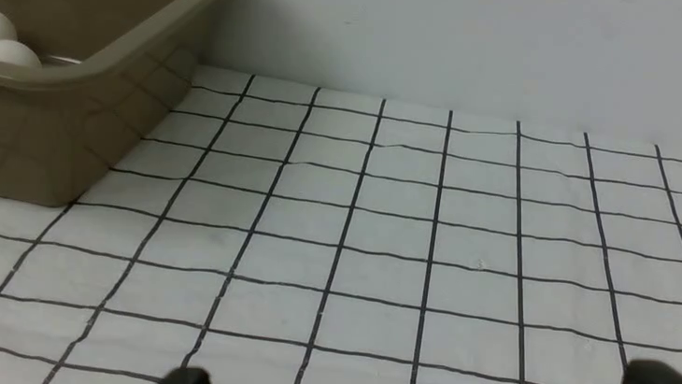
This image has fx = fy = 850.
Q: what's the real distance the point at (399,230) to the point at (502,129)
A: Just about 15.5cm.
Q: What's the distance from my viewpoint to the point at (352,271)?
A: Roughly 42.8cm.
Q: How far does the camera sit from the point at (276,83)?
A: The point at (276,83) sits about 60.9cm away.
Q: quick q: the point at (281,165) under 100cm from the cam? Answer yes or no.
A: yes
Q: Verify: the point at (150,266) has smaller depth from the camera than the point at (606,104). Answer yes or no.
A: yes
